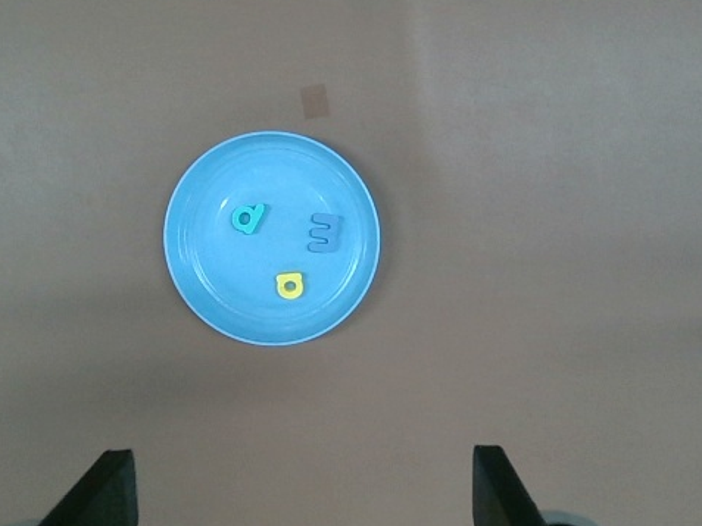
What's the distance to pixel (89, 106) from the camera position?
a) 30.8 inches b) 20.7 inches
b) 20.7 inches
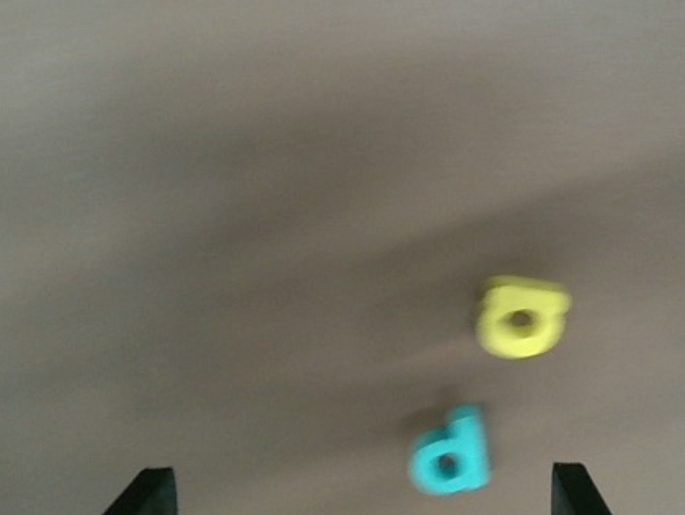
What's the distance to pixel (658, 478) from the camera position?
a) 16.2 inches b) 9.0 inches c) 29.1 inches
b) 9.0 inches
